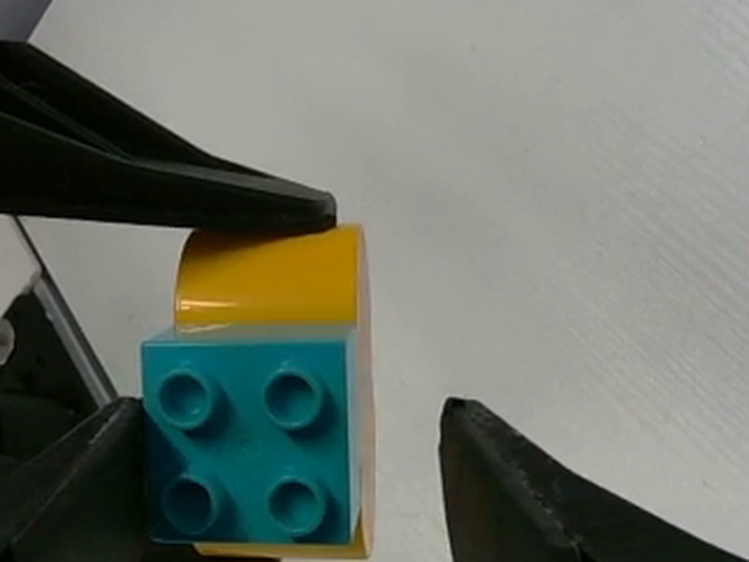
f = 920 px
**If the camera turned away from the square teal brick near 251,407 by mistake, from which edge of the view would the square teal brick near 251,407 leave, left or right?**
left

**If the square teal brick near 251,407 swapped spots with whatever lies at the centre of the frame, would the square teal brick near 251,407 head right or left?**
right

